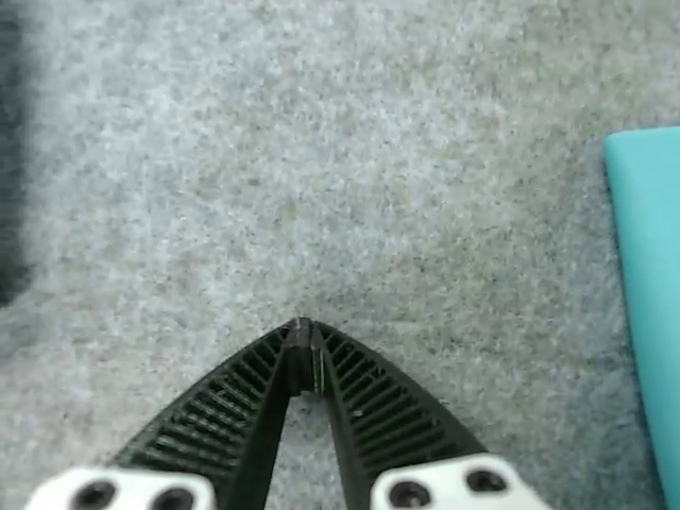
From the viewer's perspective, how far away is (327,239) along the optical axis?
0.122m

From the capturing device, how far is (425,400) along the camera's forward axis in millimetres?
93

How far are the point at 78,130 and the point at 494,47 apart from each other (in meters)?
0.107

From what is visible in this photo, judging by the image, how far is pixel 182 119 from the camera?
0.122 m

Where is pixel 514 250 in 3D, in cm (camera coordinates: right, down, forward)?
(4.7, 0.0, 12.2)

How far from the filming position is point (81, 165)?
12.3 cm

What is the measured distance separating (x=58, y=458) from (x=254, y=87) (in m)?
0.106

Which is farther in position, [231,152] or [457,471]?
[231,152]

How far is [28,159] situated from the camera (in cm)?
12.3

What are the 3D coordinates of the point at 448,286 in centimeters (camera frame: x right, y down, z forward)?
(3.0, 0.9, 12.2)

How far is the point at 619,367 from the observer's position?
4.77 inches

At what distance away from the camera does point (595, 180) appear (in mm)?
122

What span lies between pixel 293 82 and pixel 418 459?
91mm

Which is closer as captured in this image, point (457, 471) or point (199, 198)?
point (457, 471)

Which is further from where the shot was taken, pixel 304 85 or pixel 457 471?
pixel 304 85

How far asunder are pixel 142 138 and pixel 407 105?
0.067 metres

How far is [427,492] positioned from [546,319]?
0.066 m

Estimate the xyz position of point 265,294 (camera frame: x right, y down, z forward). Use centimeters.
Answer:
(-1.6, 1.1, 12.2)

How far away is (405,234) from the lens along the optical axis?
0.122 meters

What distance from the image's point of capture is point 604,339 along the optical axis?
0.398 feet
